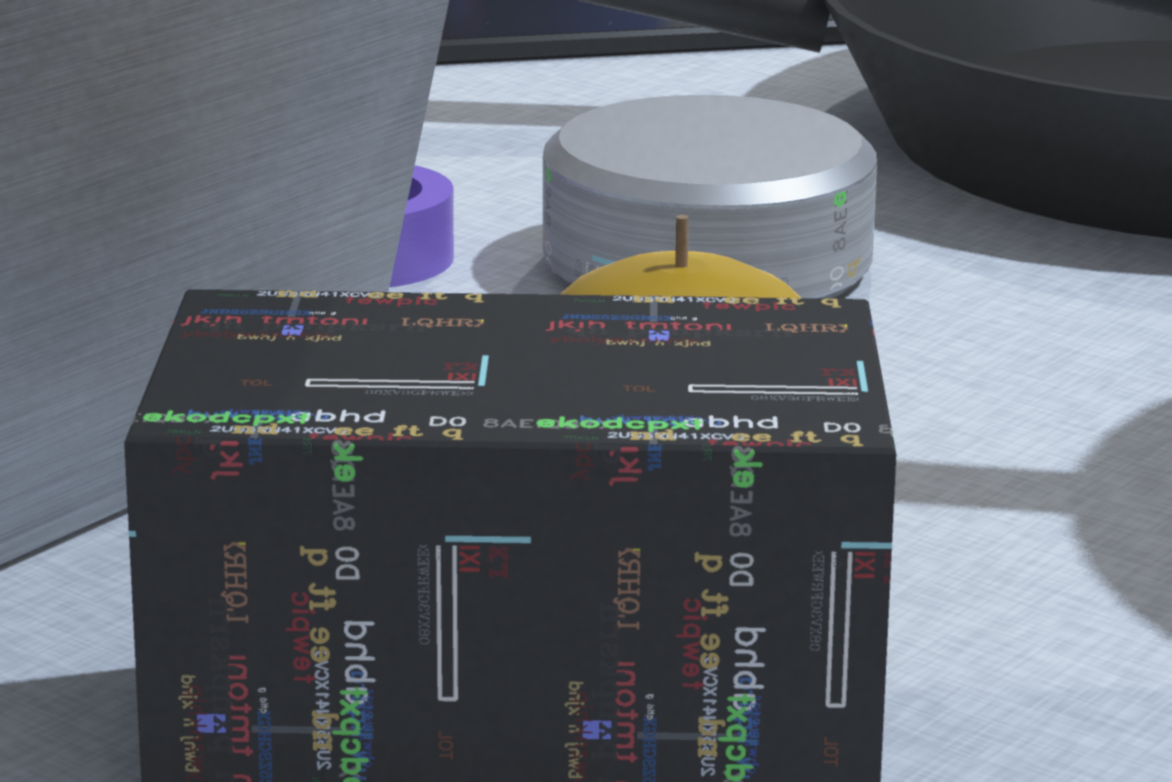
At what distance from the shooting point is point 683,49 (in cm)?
100.3

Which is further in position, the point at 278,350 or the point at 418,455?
the point at 278,350

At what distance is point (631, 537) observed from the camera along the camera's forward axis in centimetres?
51.3

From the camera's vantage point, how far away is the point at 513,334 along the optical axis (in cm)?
55.4

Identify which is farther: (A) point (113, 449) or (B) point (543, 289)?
(B) point (543, 289)

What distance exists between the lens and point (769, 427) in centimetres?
51.5

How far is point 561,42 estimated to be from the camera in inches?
39.09

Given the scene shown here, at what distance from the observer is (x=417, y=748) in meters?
0.528

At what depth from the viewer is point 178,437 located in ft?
1.670

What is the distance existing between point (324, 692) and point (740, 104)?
339 mm

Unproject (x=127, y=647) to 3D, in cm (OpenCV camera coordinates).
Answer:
(-8.8, 5.0, 60.7)

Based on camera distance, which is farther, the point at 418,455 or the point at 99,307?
the point at 99,307

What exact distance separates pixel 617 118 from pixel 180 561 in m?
0.324

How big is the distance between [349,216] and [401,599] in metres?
0.179

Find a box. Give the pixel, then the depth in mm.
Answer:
(511, 539), 514 mm

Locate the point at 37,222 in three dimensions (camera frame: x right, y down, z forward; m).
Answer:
(-0.104, -0.032, 0.596)

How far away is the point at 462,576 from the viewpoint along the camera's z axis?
20.33 inches

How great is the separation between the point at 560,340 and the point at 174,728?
95 millimetres
